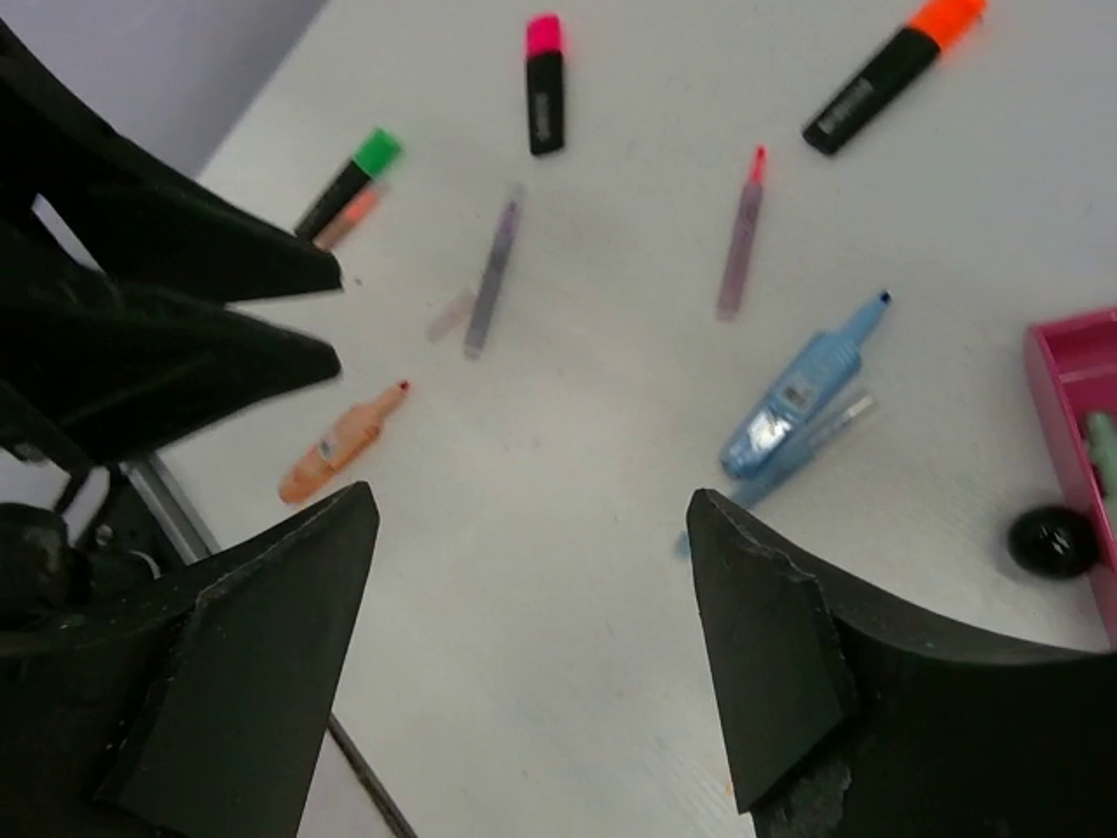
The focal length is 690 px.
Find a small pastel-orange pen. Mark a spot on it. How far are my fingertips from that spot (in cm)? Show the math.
Where the fingertips would meet: pixel (530, 505), depth ≈ 14.9 cm
Small pastel-orange pen: pixel (341, 446), depth ≈ 45.6 cm
Ahead = object depth − fingertip depth = 45.6 − 14.9 = 30.7 cm
Right of the fingertips ≈ -13.9 cm
Down from the fingertips ≈ -0.5 cm
Distance = √(ahead² + right² + down²) = √(30.7² + (-13.9)² + (-0.5)²) = 33.7 cm
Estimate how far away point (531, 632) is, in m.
0.372
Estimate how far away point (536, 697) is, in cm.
36.1
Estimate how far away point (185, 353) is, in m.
0.208
